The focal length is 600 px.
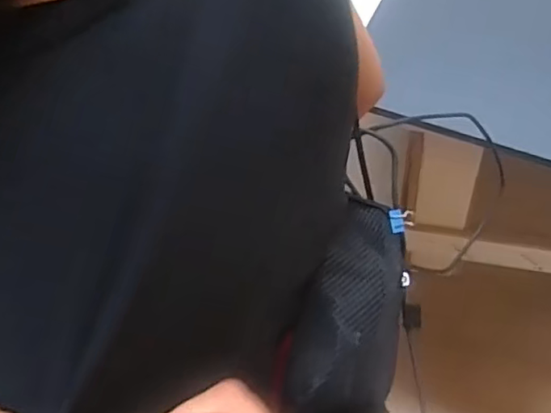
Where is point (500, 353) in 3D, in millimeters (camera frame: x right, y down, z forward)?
(542, 354, 1415)

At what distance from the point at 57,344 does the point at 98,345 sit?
0.50 inches

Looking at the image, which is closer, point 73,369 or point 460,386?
point 73,369

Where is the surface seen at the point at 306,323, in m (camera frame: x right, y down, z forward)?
(0.024, 0.085, 0.446)

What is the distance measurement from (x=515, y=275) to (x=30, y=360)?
1.375 metres

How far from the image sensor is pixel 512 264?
4.211ft

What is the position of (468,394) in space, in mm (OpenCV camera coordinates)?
(459, 442, 1409)

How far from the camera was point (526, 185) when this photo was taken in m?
1.422

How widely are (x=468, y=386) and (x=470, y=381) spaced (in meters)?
0.013

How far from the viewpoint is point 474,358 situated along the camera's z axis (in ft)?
4.673

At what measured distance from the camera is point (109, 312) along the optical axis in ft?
0.698

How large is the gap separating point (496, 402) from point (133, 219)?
4.523 feet

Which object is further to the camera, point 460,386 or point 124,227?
point 460,386

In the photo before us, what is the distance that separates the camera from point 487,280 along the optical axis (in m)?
1.427

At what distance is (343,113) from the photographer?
15.43 inches

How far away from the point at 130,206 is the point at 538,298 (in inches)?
54.52

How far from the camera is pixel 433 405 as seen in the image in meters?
1.411

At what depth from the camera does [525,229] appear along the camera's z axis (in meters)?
1.447

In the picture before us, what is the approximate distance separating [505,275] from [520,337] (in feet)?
0.492

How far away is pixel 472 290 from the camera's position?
143.5 centimetres
